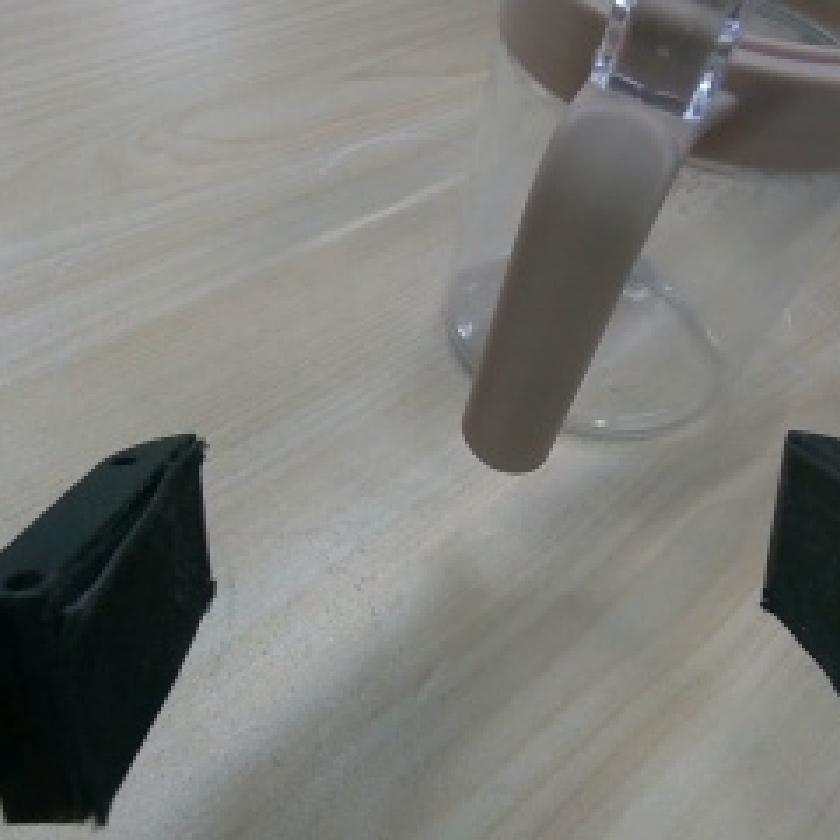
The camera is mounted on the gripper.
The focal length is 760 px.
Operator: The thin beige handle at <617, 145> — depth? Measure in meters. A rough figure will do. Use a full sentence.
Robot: From where the picture was taken, the thin beige handle at <617, 145> is about 0.10 meters away.
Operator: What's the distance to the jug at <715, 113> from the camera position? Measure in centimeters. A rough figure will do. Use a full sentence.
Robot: The camera sees the jug at <715, 113> at a depth of 11 centimeters.
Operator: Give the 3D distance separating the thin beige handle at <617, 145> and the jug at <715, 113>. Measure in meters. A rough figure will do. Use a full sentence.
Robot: The distance from the thin beige handle at <617, 145> to the jug at <715, 113> is 0.02 meters.
